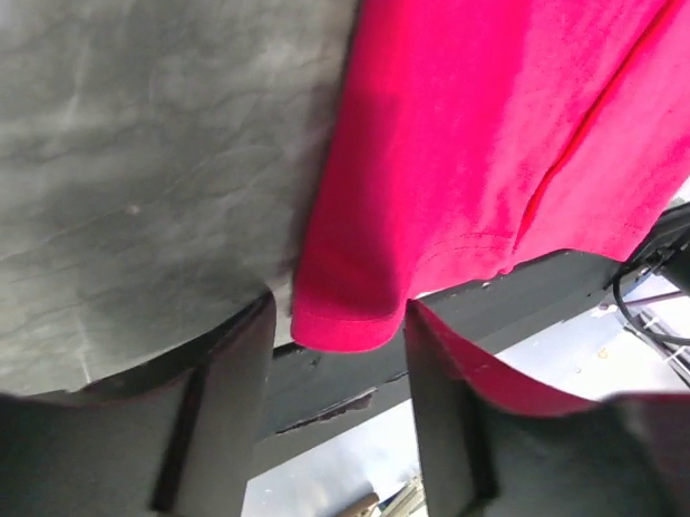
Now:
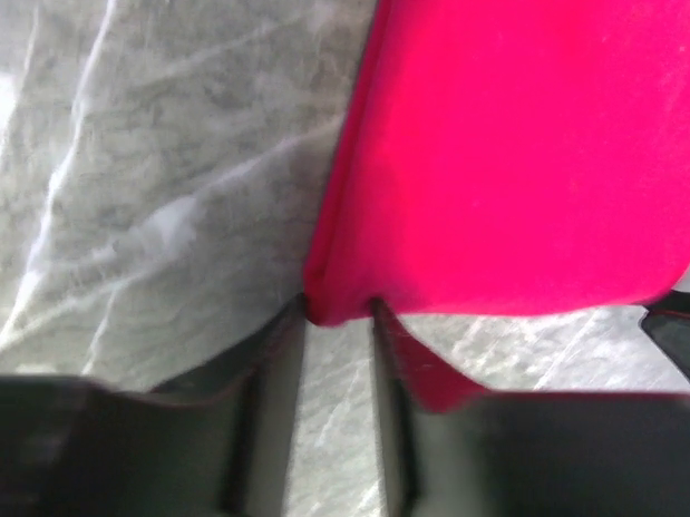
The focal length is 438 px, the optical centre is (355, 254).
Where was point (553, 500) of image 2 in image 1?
on the gripper
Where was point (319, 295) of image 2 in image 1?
moved
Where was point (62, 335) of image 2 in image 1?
out of view
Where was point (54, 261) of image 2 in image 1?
out of view
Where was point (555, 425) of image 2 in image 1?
on the gripper
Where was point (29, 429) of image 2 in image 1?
on the gripper
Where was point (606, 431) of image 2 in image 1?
on the gripper
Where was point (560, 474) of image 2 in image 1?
on the gripper
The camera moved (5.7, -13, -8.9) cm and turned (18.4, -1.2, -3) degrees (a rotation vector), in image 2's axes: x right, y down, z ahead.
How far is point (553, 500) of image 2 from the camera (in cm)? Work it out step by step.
In image 1: it moves with the camera, so can't triangulate
Depth by eye ≈ 2.9 cm
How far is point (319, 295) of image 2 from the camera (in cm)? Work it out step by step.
In image 1: it moved, so can't triangulate
Depth by eye ≈ 14.3 cm
